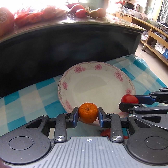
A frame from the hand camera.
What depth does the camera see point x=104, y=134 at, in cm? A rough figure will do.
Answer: Approximately 16 centimeters.
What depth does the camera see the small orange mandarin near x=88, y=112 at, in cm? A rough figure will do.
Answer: Approximately 13 centimeters.
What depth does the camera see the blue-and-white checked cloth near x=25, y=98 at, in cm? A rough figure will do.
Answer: Approximately 21 centimeters.
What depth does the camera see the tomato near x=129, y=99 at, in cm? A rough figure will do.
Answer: Approximately 16 centimeters.
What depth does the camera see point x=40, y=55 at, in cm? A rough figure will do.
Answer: Approximately 21 centimeters.
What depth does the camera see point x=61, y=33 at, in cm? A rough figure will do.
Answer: Approximately 19 centimeters.
